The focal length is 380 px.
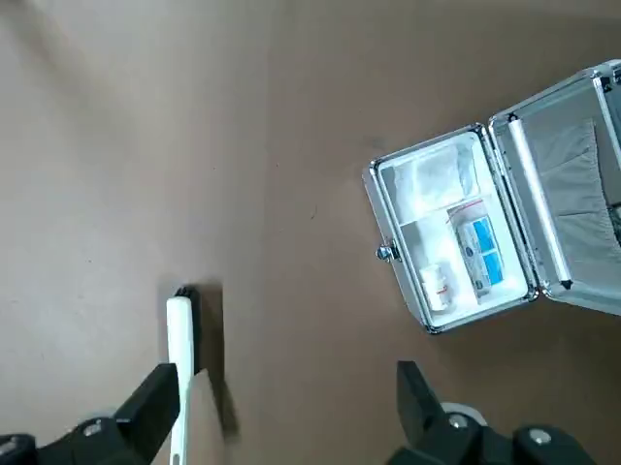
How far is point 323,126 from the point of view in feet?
1.989

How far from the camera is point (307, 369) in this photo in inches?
24.84

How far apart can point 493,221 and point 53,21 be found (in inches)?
29.45

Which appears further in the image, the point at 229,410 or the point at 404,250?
the point at 229,410

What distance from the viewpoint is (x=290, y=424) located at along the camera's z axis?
637 millimetres

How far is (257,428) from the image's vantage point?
2.095 feet

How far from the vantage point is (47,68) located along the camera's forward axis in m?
0.608

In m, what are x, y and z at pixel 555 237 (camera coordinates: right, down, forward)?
(0.310, 0.005, 0.474)

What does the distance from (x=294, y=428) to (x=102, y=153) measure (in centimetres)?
56.3

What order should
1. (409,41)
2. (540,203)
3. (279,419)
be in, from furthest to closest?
1. (279,419)
2. (409,41)
3. (540,203)

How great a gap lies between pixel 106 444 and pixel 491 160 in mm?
514

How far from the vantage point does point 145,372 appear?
0.636 m

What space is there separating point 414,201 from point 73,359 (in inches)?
24.37

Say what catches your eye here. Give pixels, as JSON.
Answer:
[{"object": "brush", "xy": [181, 372]}]

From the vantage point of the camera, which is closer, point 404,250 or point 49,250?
point 404,250

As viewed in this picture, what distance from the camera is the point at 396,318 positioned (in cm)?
62.3

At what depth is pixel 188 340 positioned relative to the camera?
580 mm

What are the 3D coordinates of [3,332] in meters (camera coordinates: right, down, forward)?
(-0.526, 0.169, 0.636)
